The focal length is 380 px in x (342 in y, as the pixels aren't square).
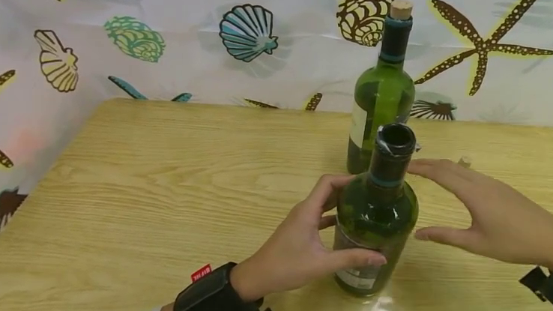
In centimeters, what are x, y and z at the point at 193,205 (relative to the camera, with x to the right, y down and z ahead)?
(-11.5, 7.7, 57.9)

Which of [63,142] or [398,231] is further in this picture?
[63,142]

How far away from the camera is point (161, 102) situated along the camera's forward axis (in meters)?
0.73

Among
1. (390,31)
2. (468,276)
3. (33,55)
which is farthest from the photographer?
(33,55)

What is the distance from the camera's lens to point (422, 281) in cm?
46.6

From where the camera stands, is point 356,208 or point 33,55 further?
point 33,55

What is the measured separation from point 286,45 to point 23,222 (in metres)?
0.45

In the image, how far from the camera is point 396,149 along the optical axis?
25.2cm

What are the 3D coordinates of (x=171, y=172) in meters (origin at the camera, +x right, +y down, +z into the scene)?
(-0.159, 0.028, 0.624)

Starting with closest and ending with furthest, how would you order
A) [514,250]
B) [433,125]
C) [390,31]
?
[514,250], [390,31], [433,125]

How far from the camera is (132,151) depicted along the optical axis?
658mm

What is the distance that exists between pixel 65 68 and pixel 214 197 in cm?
31.7

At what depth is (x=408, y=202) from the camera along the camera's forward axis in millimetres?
331

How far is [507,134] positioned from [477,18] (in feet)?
0.92

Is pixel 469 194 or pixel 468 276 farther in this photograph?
pixel 468 276

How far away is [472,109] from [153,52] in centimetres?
54.4

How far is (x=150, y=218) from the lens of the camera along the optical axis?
22.58 inches

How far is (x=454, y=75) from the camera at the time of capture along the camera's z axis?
534mm

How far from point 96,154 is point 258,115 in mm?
262

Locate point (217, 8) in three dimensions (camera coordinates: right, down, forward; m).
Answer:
(-0.081, -0.227, 0.523)

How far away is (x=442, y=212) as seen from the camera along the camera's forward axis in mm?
518

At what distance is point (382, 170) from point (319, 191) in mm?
96

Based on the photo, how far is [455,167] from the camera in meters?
0.34
